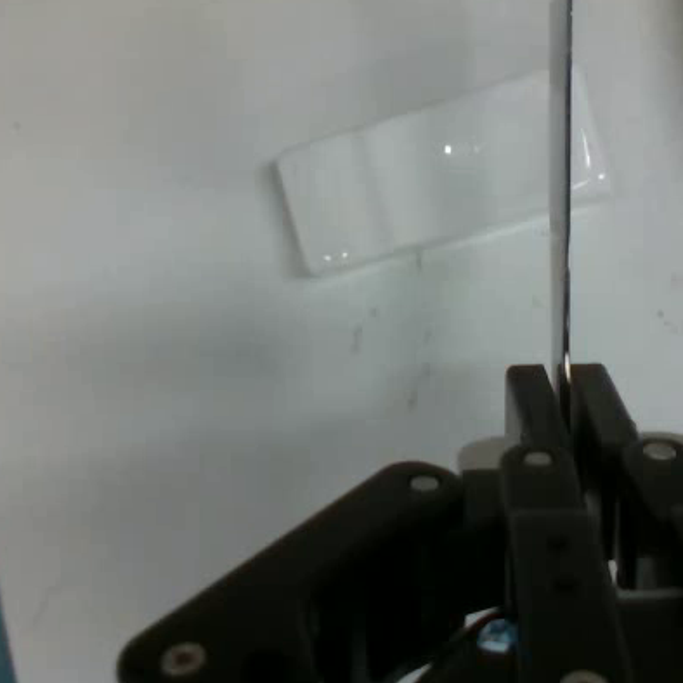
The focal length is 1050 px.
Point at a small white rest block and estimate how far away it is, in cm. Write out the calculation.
Pixel: (427, 193)
Edges: (290, 215), (548, 142)
Apparent size = √((548 − 290)² + (215 − 142)²) = 268 px
True size ≈ 6.4 cm
Distance from the camera = focal length × true size / apparent size = 1050 × 6.4 / 268 = 25.1 cm
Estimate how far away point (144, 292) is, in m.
0.27
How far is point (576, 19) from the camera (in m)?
0.25
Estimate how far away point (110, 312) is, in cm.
27.1
